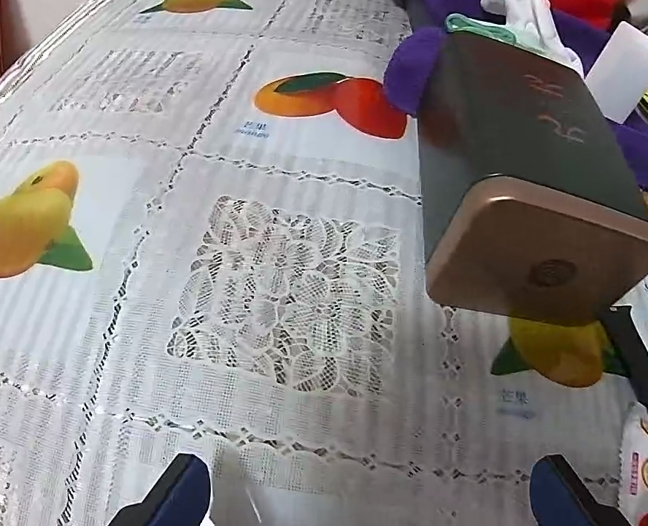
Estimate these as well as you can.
<question>Is the point at <74, 154> located more distant from the camera compared to the point at <216, 384>?
[A] Yes [B] No</question>
<answer>[A]</answer>
<question>Give me the depth of the point at <623, 427>.
[A] 14.8 centimeters [B] 23.0 centimeters</question>
<answer>[A]</answer>
<question>If you measured straight from the point at <617, 8> to the point at <74, 154> with a ruler, what would you get?
[A] 31.5 centimeters [B] 53.7 centimeters</question>
<answer>[B]</answer>
<question>Which sits in front relative to the camera, the point at <273, 516> or the point at <546, 329>?
[A] the point at <546, 329> [B] the point at <273, 516></question>
<answer>[B]</answer>
<question>How far is the point at <285, 36> from where the picture was taken?
[A] 117.0 centimeters [B] 240.4 centimeters [C] 27.7 centimeters [D] 57.0 centimeters</question>
<answer>[C]</answer>
<question>Give me the range from the camera to the point at <617, 8>.
[A] 17.1 centimeters [B] 7.9 centimeters [C] 37.1 centimeters</question>
<answer>[C]</answer>
